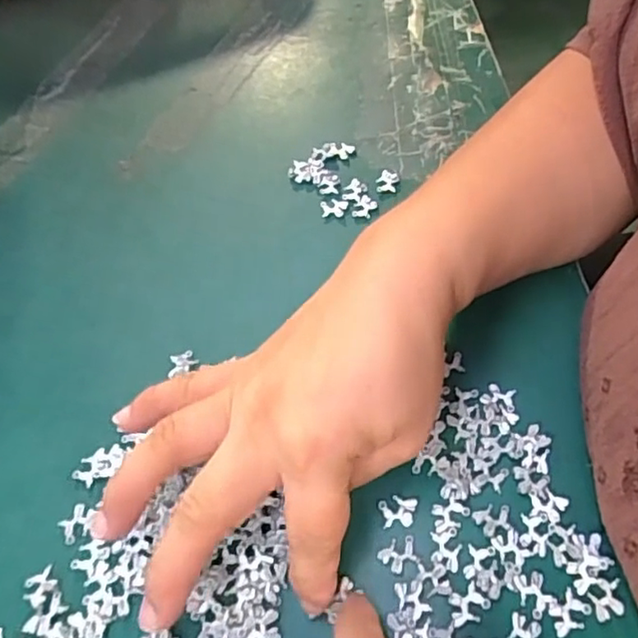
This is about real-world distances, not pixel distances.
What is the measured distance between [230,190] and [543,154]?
0.621 ft

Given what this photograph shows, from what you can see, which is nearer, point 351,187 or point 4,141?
point 351,187

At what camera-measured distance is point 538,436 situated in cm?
26.7

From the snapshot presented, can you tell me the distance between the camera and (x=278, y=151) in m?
0.374

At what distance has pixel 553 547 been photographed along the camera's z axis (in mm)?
248

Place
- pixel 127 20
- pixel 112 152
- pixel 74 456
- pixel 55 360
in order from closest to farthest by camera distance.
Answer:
pixel 74 456 < pixel 55 360 < pixel 112 152 < pixel 127 20

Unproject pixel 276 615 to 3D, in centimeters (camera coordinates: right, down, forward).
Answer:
(-1.5, 11.4, 25.8)

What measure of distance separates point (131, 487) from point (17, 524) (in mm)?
96

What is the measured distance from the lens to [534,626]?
0.782ft

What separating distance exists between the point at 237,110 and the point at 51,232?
13.6 cm

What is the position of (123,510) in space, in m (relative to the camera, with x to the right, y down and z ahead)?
(-0.068, 0.067, 0.237)

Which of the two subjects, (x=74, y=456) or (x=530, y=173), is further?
(x=74, y=456)

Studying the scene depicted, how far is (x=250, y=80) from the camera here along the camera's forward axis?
0.416 m

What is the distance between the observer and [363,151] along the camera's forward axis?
0.371m

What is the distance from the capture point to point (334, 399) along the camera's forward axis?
211mm

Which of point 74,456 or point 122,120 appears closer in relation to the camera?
point 74,456

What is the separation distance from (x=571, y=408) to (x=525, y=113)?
0.144 metres

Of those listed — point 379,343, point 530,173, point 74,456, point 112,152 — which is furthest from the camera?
point 112,152

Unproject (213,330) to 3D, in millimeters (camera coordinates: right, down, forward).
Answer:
(-53, 4, 328)

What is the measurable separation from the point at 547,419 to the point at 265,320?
0.149 metres

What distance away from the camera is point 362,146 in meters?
0.373

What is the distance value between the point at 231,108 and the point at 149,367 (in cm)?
18.5

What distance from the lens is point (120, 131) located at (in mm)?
406
